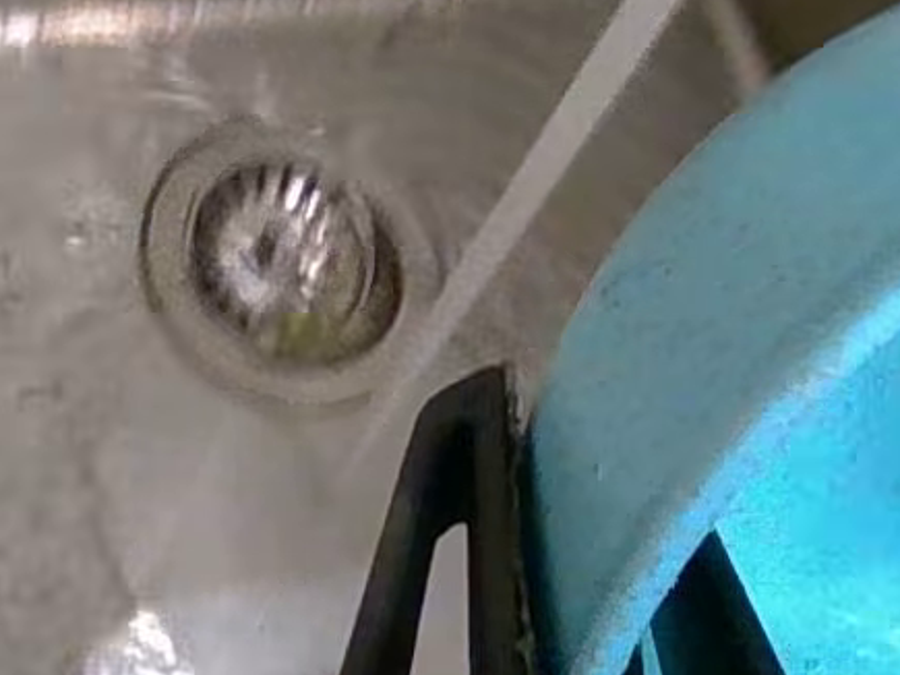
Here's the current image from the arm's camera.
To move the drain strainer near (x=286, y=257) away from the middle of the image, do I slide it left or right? Left
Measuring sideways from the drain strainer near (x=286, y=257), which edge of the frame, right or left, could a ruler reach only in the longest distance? Right
